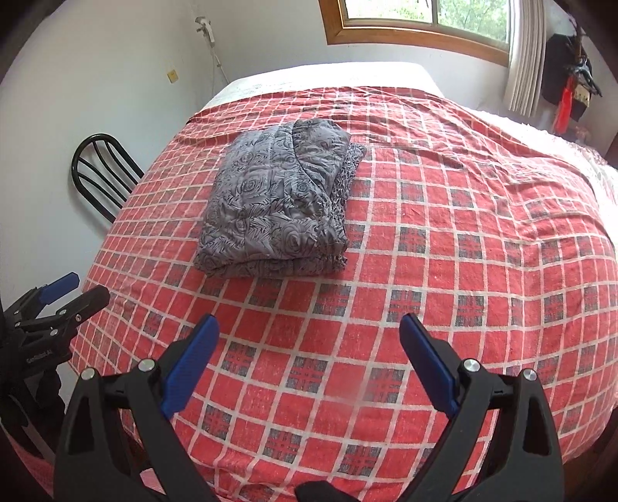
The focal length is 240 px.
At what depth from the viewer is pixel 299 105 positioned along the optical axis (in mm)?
625

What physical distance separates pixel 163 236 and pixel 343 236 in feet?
1.331

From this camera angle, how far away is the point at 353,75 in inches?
28.12

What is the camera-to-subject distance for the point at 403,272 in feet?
1.009

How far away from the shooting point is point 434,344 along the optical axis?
8.7cm

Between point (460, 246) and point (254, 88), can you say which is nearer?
point (460, 246)

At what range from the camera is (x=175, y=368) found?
73 mm

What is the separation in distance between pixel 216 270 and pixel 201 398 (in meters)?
0.190

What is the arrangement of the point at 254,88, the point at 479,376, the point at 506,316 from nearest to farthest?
the point at 479,376, the point at 506,316, the point at 254,88

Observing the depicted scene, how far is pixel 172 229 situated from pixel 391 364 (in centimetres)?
48.2

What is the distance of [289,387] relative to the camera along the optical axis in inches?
10.21

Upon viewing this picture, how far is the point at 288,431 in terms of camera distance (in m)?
0.229

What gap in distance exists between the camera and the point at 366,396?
23.7 centimetres

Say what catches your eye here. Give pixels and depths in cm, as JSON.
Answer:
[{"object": "folded quilt", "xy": [278, 208], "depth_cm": 28.1}]

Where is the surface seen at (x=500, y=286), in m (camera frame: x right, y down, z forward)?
(0.278, 0.047, 0.260)

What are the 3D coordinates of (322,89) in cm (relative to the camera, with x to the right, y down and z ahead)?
(4.4, -55.4, 66.1)

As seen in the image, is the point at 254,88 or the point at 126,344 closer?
the point at 126,344

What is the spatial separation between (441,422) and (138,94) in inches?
70.81
